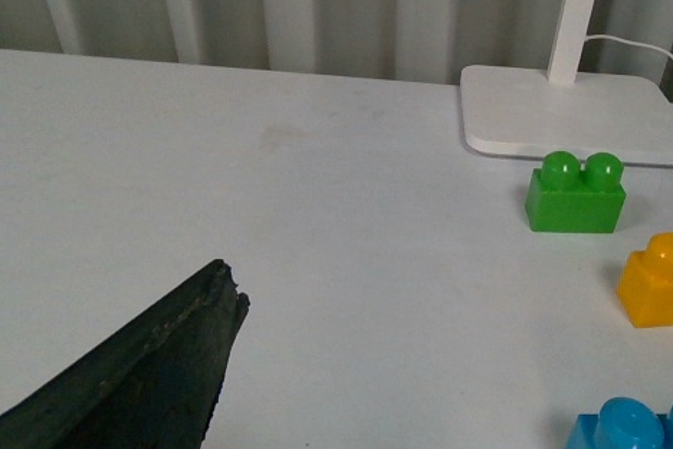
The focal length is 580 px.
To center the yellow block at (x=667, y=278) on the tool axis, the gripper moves 14.1cm to the right and 15.5cm down.
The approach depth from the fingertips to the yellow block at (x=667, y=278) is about 18.3cm.
